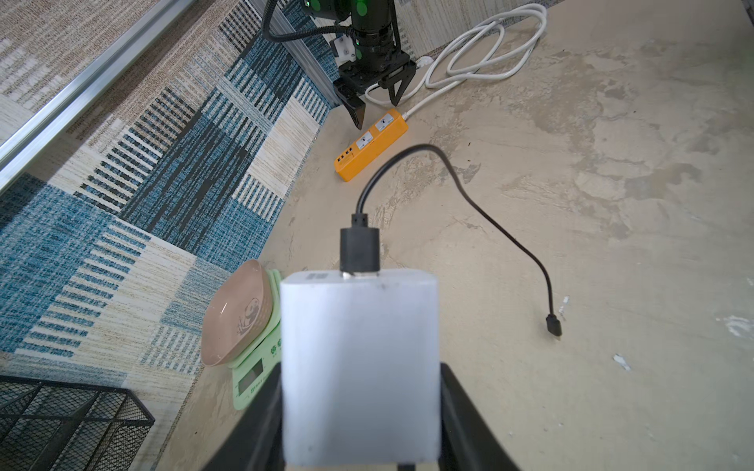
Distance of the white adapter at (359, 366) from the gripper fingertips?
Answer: 0.025 m
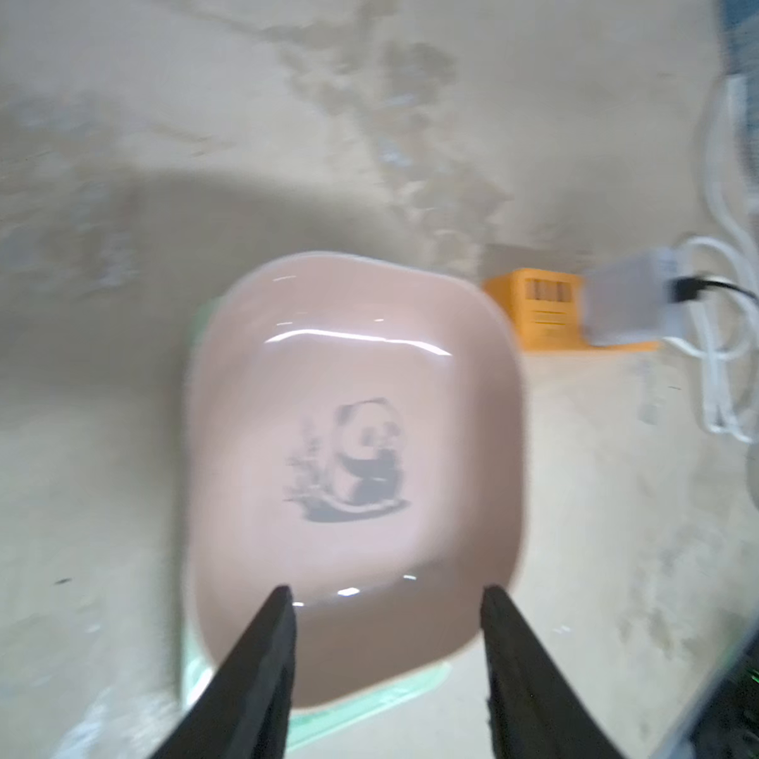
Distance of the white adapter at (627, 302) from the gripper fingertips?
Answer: 0.242 m
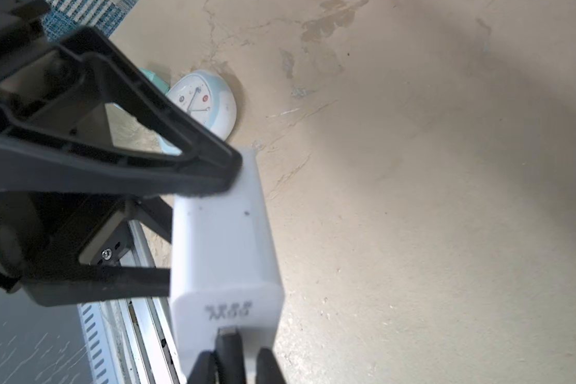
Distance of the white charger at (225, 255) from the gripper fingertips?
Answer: 0.031 m
